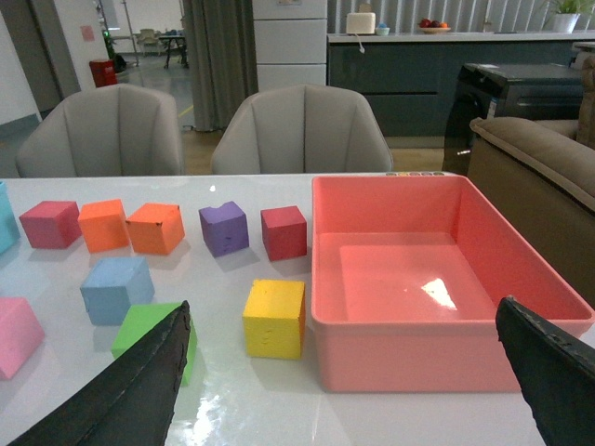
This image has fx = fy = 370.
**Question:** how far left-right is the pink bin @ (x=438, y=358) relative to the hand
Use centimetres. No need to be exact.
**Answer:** 12 right

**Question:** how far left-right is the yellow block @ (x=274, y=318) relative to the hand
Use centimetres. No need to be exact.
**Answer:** 3 left

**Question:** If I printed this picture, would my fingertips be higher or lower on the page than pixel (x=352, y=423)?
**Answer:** higher

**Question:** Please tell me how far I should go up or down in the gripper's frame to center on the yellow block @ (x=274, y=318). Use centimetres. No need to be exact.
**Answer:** 20 down

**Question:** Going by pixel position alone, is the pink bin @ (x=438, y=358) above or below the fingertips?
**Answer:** below

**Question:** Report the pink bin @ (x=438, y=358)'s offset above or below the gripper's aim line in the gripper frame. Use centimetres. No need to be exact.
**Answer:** 20 down

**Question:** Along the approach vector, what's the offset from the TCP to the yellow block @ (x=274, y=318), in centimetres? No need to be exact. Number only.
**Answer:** 20

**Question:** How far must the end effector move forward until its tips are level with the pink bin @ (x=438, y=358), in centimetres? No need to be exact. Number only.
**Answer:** 16

